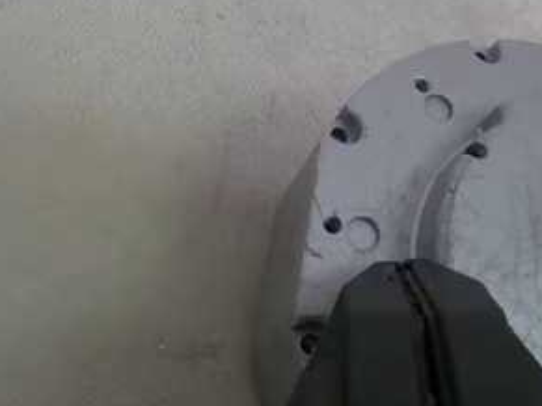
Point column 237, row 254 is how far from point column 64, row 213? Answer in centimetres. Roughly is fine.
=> 3 cm
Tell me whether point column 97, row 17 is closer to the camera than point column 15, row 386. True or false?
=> False
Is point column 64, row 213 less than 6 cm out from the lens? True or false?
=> False
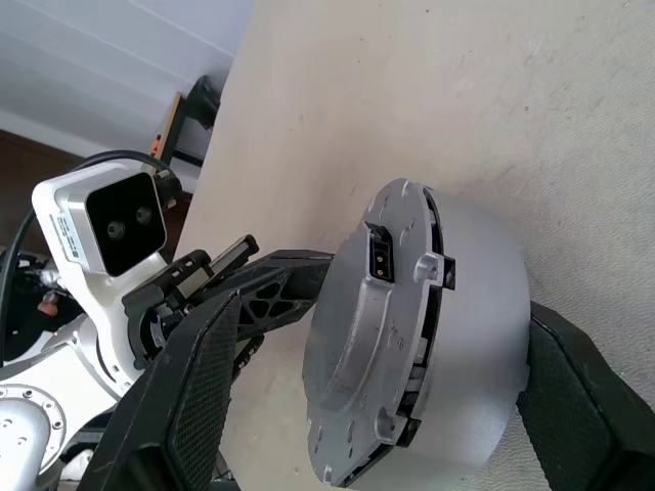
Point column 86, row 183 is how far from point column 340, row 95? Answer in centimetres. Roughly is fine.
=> 17 cm
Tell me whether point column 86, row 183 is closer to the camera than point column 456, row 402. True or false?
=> False
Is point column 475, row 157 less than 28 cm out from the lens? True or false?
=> True
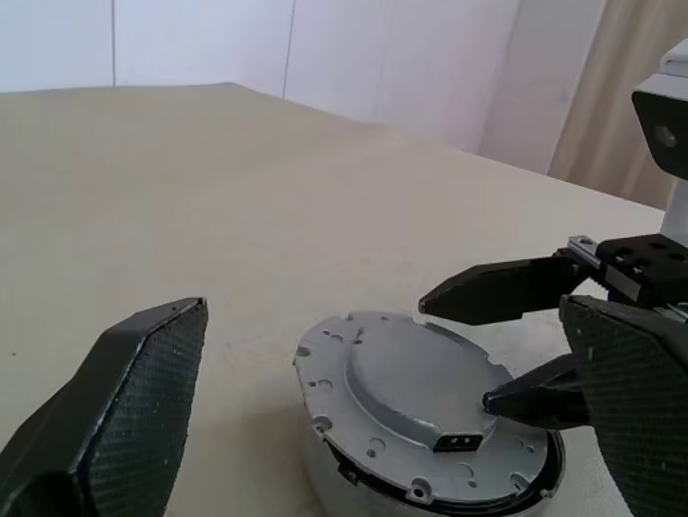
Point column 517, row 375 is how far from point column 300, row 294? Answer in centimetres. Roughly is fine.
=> 12 cm
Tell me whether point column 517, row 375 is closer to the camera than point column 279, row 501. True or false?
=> False
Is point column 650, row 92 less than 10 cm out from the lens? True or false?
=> False
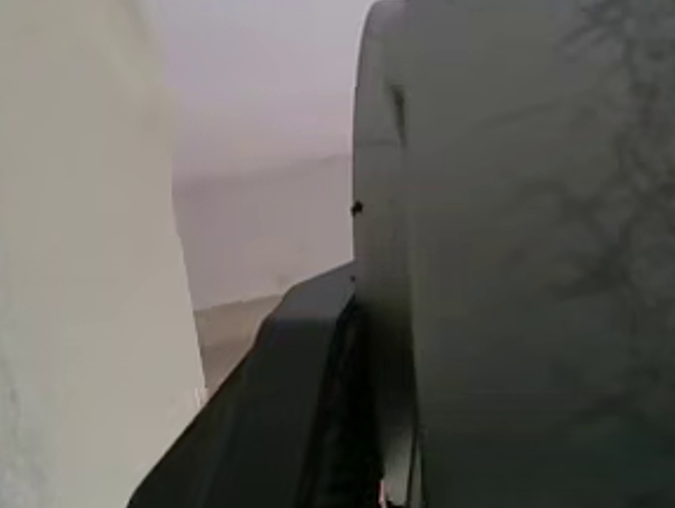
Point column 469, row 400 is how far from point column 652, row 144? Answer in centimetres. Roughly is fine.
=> 3 cm
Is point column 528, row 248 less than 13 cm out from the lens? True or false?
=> True
